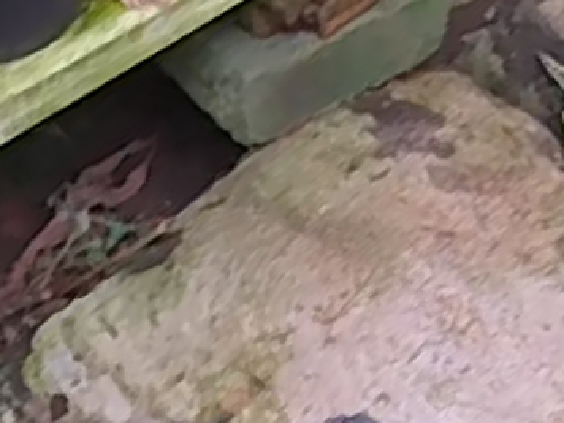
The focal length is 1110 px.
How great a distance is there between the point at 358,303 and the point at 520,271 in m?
0.122

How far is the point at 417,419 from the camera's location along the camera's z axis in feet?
2.335

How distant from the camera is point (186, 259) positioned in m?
0.807

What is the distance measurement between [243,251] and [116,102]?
0.276 meters

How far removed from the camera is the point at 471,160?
874mm

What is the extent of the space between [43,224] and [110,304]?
0.196 meters

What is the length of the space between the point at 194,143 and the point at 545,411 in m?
0.448

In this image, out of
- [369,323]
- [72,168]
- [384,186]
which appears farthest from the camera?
[72,168]

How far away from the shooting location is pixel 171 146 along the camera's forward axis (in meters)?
1.034

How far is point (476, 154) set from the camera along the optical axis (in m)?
0.880

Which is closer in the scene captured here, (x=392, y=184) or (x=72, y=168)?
(x=392, y=184)

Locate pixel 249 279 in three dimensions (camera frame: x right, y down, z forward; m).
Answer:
(-0.023, 0.049, 0.791)

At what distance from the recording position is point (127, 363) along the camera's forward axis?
0.740 meters

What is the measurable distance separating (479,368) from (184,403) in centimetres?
19.8

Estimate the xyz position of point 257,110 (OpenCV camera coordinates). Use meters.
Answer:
(-0.018, -0.076, 0.841)

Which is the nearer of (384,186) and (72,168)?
(384,186)

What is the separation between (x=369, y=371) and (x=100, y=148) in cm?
39.6

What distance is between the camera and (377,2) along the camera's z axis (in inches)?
34.67

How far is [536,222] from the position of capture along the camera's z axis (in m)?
0.834

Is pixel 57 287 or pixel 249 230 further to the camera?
pixel 57 287

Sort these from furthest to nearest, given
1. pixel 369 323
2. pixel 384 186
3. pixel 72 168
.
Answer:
pixel 72 168, pixel 384 186, pixel 369 323

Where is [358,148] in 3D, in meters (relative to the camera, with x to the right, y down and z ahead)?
(0.060, -0.049, 0.881)

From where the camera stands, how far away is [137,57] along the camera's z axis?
75.4 centimetres
